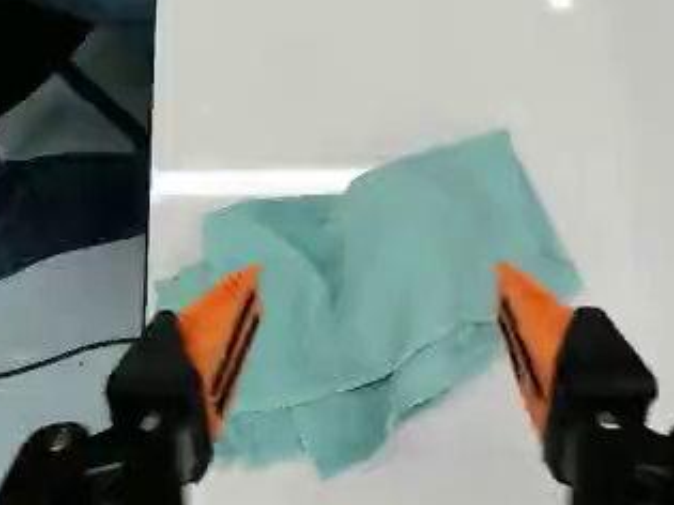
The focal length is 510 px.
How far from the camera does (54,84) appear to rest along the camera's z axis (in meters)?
1.141

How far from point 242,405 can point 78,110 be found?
41.78 inches

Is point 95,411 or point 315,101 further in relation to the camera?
point 95,411

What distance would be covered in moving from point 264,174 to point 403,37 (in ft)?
0.436

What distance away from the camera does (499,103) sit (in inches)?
12.91

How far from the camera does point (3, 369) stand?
111.7 cm

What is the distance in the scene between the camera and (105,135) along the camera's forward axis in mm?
1130

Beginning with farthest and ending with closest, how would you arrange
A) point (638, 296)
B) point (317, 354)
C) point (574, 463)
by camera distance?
point (638, 296) > point (317, 354) > point (574, 463)

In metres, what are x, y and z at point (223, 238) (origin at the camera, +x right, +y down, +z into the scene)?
(-0.065, -0.009, 0.301)

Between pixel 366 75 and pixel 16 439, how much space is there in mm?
1127

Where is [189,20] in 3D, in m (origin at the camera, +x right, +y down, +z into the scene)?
(-0.100, -0.157, 0.336)

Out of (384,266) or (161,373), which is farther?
(384,266)

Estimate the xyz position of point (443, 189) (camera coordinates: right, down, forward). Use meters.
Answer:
(0.064, -0.038, 0.300)

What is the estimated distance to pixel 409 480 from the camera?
315 mm

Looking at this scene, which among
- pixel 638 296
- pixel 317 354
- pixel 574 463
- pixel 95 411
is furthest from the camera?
pixel 95 411

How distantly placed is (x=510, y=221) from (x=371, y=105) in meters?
0.117

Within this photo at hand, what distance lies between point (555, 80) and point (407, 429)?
245 mm

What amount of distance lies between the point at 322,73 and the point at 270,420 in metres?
0.216

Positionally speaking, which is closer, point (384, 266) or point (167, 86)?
point (384, 266)

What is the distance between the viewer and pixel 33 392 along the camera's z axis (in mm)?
1111

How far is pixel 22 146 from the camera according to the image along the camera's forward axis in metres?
1.140

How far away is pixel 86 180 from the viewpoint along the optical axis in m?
0.714

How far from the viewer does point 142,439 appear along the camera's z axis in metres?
0.124
